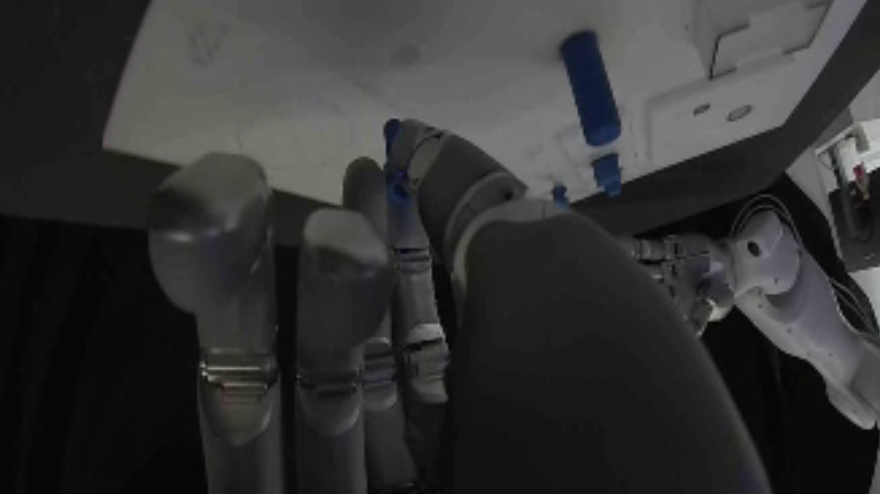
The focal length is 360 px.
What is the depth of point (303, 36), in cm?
9.9
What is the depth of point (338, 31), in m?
0.102
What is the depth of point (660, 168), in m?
0.357
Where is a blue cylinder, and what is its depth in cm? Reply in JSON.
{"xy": [584, 60], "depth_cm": 13.0}
